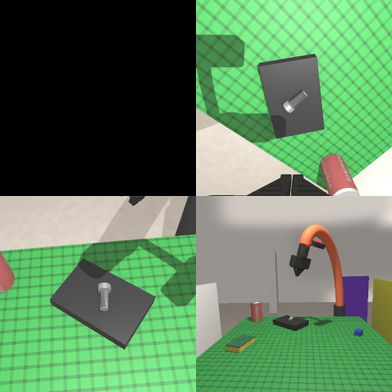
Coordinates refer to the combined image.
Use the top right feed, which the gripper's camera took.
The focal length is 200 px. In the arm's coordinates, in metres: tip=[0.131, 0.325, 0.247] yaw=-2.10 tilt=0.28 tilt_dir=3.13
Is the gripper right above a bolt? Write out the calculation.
Bolt: pixel (294, 102)
Going straight down, the gripper lands at: (282, 86)
Offset right in the image ≈ 0.023 m
Offset up in the image ≈ -0.028 m
Image right, in the arm's axes = (cos(yaw), sin(yaw)) = (cos(-2.10), sin(-2.10)) = (-0.505, -0.863)
Image up, in the arm's axes = (-sin(yaw), cos(yaw)) = (0.863, -0.505)
Move = offset right · image right + offset up · image up = 0.023 · (-0.505, -0.863) + (-0.028) · (0.863, -0.505) = (-0.036, -0.006) m
Target = tip + move = (0.131, 0.325) + (-0.036, -0.006) = (0.095, 0.319) m
Length of the move = √((-0.036)² + (-0.006)²) = 0.036 m
Lined up (within 0.02 m)? 0.036 ≥ 0.02, so no
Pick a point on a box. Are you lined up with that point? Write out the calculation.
Box: pixel (287, 86)
Going straight down, the gripper lands at: (282, 86)
Offset right in the image ≈ 0.012 m
Offset up in the image ≈ -0.002 m
Image right, in the arm's axes = (cos(yaw), sin(yaw)) = (cos(-2.10), sin(-2.10)) = (-0.505, -0.863)
Image up, in the arm's axes = (-sin(yaw), cos(yaw)) = (0.863, -0.505)
Move = offset right · image right + offset up · image up = 0.012 · (-0.505, -0.863) + (-0.002) · (0.863, -0.505) = (-0.008, -0.009) m
Target = tip + move = (0.131, 0.325) + (-0.008, -0.009) = (0.123, 0.316) m
Length of the move = √((-0.008)² + (-0.009)²) = 0.012 m
Lined up (within 0.02 m)? 0.012 < 0.02, so yes
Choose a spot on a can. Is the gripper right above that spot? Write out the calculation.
Can: pixel (338, 177)
Going straight down, the gripper lands at: (282, 86)
Offset right in the image ≈ 0.119 m
Offset up in the image ≈ -0.207 m
Image right, in the arm's axes = (cos(yaw), sin(yaw)) = (cos(-2.10), sin(-2.10)) = (-0.505, -0.863)
Image up, in the arm's axes = (-sin(yaw), cos(yaw)) = (0.863, -0.505)
Move = offset right · image right + offset up · image up = 0.119 · (-0.505, -0.863) + (-0.207) · (0.863, -0.505) = (-0.239, 0.002) m
Target = tip + move = (0.131, 0.325) + (-0.239, 0.002) = (-0.108, 0.327) m
Length of the move = √((-0.239)² + 0.002²) = 0.239 m
Lined up (within 0.02 m)? 0.239 ≥ 0.02, so no
